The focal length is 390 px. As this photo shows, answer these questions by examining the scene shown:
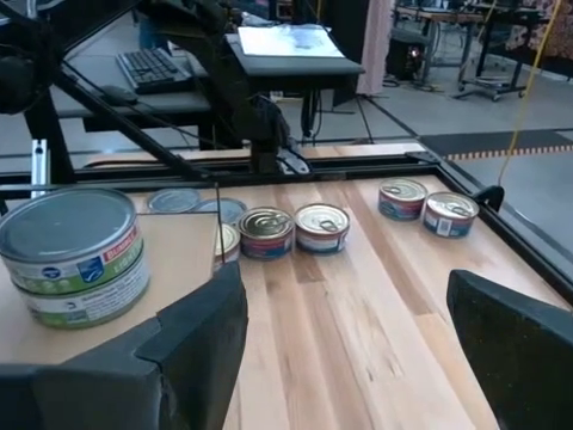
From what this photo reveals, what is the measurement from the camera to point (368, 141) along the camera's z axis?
3.209 meters

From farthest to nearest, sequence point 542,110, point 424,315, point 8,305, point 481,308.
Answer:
point 542,110 > point 424,315 > point 8,305 > point 481,308

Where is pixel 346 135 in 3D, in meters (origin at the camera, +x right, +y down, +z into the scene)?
(0.525, -0.682, 3.309)

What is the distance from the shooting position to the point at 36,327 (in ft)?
0.929

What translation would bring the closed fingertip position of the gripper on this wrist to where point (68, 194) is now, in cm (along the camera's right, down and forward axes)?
(-18.4, -3.5, 20.0)

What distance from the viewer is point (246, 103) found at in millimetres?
643

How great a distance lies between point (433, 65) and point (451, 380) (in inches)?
217.39

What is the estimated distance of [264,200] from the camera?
719 mm

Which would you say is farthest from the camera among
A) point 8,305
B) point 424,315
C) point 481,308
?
point 424,315

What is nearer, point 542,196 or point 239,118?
point 239,118

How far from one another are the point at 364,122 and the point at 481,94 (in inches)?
80.35

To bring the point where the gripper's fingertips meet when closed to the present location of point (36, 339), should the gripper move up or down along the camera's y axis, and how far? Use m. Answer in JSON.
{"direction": "down", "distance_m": 0.065}

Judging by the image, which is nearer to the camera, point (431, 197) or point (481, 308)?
point (481, 308)

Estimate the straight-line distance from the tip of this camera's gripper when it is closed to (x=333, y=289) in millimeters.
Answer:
426

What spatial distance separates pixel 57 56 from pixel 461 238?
1.926 ft

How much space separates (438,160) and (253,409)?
2.195 ft

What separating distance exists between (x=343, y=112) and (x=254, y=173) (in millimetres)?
3250

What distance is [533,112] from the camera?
4019mm

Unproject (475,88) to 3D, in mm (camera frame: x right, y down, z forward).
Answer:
(2331, -1551, 4577)

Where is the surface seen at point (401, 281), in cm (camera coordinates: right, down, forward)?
(16.4, 9.4, 53.7)

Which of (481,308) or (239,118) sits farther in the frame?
(239,118)

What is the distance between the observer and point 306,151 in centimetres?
91.8

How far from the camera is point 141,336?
0.227ft

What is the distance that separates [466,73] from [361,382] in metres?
5.458

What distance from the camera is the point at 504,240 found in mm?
618

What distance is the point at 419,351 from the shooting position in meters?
0.434

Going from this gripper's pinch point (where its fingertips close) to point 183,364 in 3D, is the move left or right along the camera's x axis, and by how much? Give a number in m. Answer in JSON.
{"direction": "left", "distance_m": 0.037}
